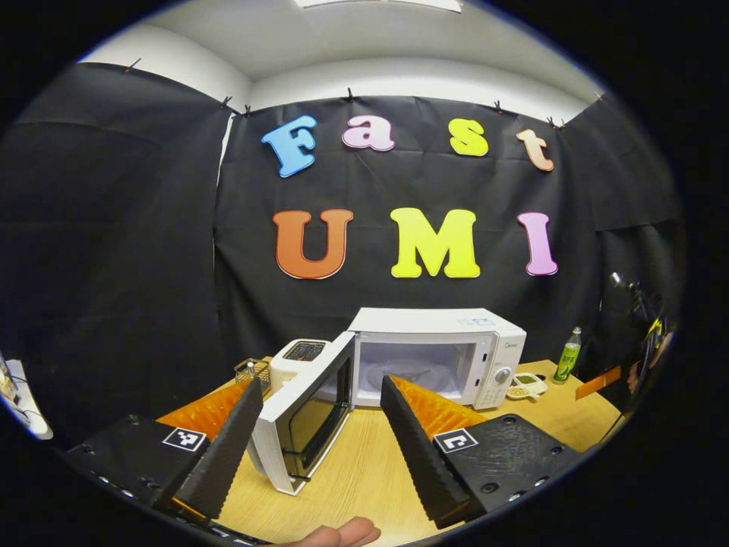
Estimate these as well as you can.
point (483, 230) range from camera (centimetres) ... 85.6
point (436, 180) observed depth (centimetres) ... 87.9
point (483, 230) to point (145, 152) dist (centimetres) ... 129.6
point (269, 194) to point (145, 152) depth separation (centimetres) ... 40.3
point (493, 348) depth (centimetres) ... 43.9
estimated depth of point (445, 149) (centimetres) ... 87.3
